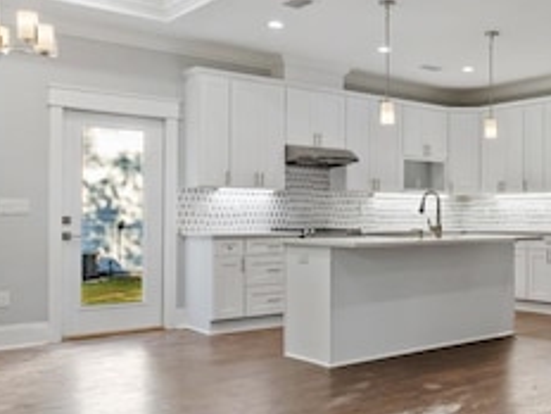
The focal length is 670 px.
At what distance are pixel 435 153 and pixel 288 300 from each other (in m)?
3.86

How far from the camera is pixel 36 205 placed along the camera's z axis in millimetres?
6809

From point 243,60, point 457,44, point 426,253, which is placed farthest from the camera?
point 243,60

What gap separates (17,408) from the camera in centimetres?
454

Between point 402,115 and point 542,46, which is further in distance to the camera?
point 402,115

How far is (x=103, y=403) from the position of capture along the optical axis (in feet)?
14.8

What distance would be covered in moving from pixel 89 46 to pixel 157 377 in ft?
11.2

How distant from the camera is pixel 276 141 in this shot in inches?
296

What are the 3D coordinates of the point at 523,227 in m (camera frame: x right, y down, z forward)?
(3.19, 0.27, 8.23)

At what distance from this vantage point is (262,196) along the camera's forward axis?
783 centimetres

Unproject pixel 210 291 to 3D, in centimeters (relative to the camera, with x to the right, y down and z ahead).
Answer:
(-56, 82, 696)

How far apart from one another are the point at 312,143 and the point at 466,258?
8.64 feet

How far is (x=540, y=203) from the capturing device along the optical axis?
26.2 ft

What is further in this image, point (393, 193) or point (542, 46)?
point (393, 193)

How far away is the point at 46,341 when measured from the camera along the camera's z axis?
268 inches

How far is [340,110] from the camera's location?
25.9 ft

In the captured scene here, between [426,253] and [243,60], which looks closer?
[426,253]

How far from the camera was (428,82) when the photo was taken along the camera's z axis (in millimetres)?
8677

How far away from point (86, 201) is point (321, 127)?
2.49m

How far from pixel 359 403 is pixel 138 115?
13.8 feet

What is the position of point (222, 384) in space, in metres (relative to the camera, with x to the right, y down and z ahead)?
(-0.31, 1.19, 4.79)

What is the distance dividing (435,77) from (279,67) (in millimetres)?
1995

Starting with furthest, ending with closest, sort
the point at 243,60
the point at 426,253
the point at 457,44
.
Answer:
the point at 243,60, the point at 457,44, the point at 426,253
